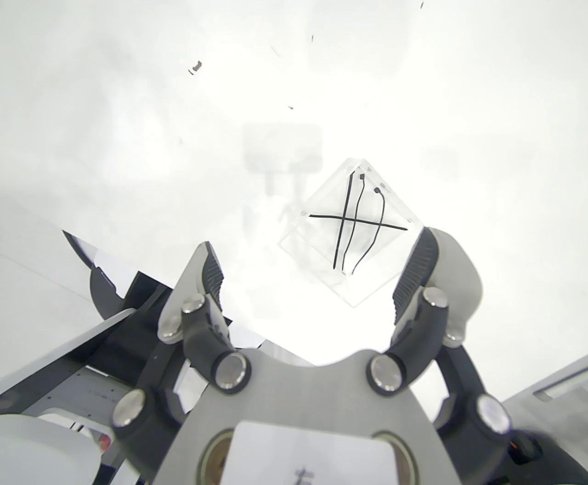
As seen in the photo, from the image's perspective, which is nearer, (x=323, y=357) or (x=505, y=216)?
(x=505, y=216)

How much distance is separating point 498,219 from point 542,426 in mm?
2261

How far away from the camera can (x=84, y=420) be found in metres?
0.38

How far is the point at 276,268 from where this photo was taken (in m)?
0.22

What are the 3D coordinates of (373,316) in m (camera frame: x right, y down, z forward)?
(0.072, 0.106, 0.240)

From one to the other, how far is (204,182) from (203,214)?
0.106 feet

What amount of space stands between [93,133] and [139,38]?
0.294 ft

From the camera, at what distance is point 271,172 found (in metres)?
0.18

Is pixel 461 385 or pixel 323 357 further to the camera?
pixel 323 357

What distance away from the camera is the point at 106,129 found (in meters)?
0.18

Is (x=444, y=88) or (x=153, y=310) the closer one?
(x=444, y=88)

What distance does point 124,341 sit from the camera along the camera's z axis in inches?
20.18

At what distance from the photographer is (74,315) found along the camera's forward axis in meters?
1.11

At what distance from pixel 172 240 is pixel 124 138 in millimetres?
100

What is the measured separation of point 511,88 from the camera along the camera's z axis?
0.505ft

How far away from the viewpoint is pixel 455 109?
0.16 metres

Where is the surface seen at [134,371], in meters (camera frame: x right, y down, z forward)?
(-0.442, 0.360, 0.510)
